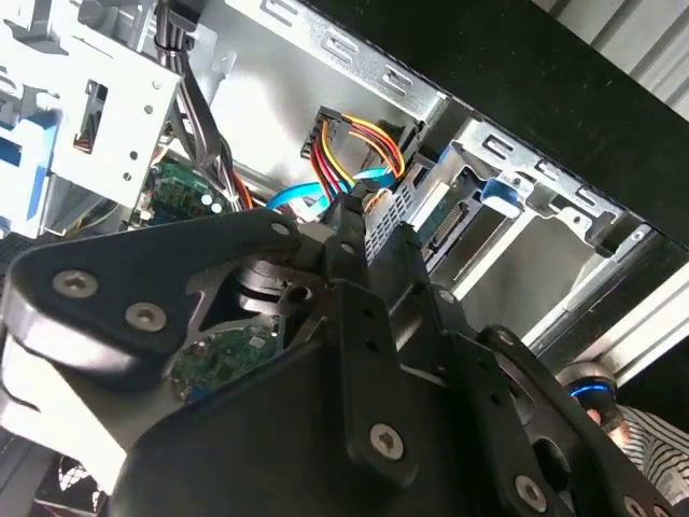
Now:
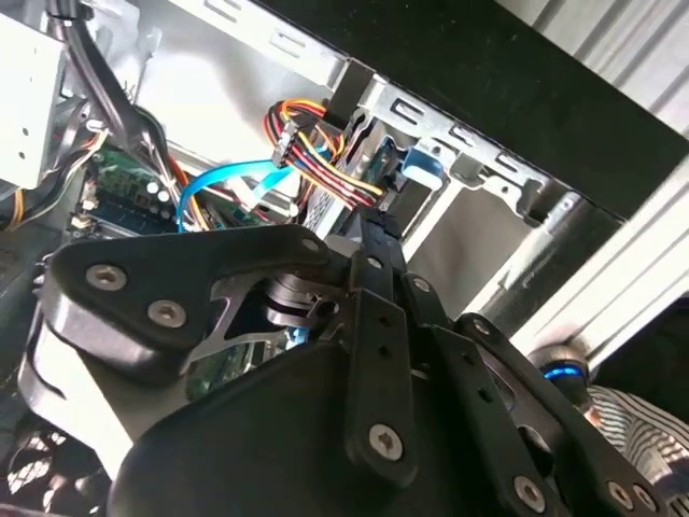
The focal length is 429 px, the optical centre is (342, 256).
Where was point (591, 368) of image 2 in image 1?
[619, 386]
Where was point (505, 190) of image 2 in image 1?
[577, 220]
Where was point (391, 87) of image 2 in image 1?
[485, 124]
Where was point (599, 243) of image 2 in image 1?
[667, 273]
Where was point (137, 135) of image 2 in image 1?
[212, 154]
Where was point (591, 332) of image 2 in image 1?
[622, 349]
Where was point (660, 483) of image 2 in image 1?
[680, 505]
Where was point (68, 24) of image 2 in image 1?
[173, 54]
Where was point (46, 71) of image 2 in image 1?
[161, 101]
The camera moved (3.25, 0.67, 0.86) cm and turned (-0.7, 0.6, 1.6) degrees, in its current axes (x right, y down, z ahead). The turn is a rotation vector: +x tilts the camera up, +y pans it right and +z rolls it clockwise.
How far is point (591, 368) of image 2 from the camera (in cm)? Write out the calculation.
Same point in image 1: (619, 386)
Lens distortion: small
Corrected for the turn = (619, 386) rotated by (0.7, -0.6, -1.6) degrees = (615, 372)
Disparity in x = 615 - 591 = 24 px
Pixels from centre = 615 - 342 = 273 px
Depth = (focal length × move right - pixels from centre × move ahead) / disparity = (429 × 3.25 - 273 × 0.86) / 24 = (1394.25 - 234.78) / 24 = 1159.47 / 24 = 48.3 cm
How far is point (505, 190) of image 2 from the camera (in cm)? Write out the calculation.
Same point in image 1: (577, 220)
Lens distortion: small
Corrected for the turn = (577, 220) rotated by (0.7, -0.6, -1.6) degrees = (570, 208)
Disparity in x = 570 - 505 = 65 px
Pixels from centre = 570 - 342 = 228 px
Depth = (focal length × move right - pixels from centre × move ahead) / disparity = (429 × 3.25 - 228 × 0.86) / 65 = (1394.25 - 196.08) / 65 = 1198.17 / 65 = 18.4 cm
